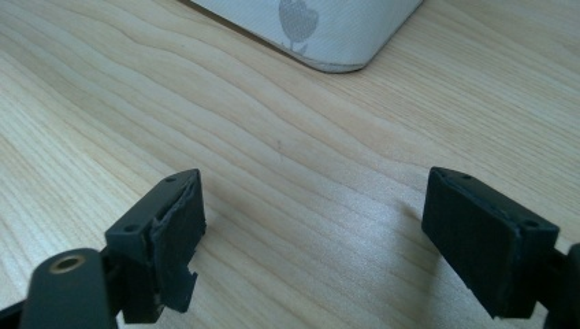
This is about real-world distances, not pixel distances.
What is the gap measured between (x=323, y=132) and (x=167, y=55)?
0.086 meters

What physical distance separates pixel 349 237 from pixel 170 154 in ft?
0.247

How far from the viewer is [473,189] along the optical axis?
0.235ft

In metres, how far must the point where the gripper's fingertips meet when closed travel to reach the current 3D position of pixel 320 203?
0.009

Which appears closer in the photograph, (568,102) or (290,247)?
(290,247)

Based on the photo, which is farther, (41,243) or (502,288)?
(41,243)

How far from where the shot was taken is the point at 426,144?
0.394 feet

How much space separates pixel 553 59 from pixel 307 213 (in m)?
0.144

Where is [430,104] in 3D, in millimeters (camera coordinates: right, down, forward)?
(62, -26, 130)

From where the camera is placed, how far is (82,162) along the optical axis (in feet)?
0.379

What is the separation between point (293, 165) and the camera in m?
0.116

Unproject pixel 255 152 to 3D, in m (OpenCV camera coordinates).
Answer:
(-0.014, -0.005, 0.118)

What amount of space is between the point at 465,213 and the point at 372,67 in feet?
0.296

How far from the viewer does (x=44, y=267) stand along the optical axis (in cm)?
5.4

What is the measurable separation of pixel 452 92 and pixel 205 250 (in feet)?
0.404

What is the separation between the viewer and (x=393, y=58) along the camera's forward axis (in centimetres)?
14.4

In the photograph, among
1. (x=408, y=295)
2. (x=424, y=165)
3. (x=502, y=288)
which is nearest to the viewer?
(x=502, y=288)

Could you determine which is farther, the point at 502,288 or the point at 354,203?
the point at 354,203

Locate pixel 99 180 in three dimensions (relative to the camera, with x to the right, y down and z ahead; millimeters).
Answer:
(-72, 6, 112)

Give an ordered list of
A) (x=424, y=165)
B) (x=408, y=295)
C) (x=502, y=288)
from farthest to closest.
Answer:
(x=424, y=165), (x=408, y=295), (x=502, y=288)

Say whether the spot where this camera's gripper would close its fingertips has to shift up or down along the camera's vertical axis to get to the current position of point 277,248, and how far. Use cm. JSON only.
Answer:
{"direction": "down", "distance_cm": 2.2}

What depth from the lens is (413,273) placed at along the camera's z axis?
0.097m

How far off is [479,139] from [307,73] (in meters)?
0.079

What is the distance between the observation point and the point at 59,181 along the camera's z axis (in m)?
0.112

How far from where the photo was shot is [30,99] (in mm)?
130

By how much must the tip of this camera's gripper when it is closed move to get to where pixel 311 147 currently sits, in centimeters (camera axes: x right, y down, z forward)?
(0.0, -1.3, 0.7)

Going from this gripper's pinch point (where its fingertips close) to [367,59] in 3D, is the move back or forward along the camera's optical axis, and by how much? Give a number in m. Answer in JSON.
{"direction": "forward", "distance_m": 0.019}
